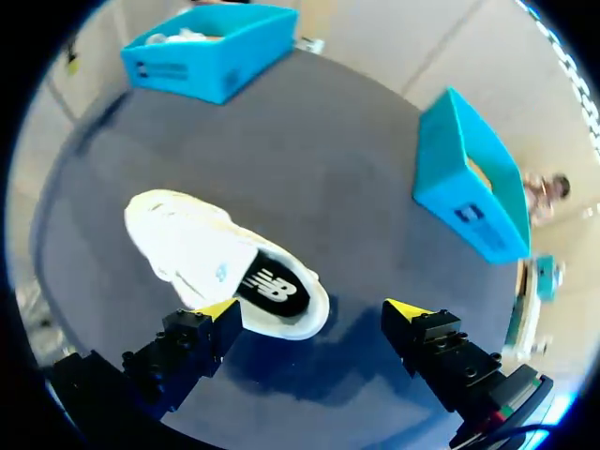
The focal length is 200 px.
the surface at (157,161) distance from lens	24.5 centimeters.
sensor-to-shoe at (192,246) distance	15.3 centimeters.
distance between the shoe at (192,246) and the surface at (185,291)	4.3 centimeters.
nearer the camera, the surface at (358,353) or the surface at (185,291)	The surface at (185,291).
